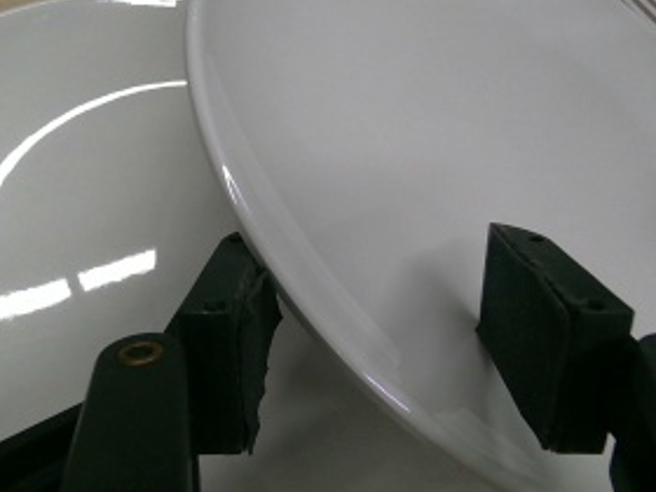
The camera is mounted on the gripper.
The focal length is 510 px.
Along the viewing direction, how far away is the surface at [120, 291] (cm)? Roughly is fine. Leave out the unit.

13

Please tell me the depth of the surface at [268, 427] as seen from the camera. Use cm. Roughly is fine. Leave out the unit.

13

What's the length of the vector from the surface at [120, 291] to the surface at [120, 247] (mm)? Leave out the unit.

13

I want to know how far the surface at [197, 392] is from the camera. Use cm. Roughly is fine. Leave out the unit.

7

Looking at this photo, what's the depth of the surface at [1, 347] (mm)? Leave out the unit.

113

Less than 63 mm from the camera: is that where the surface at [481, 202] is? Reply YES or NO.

NO

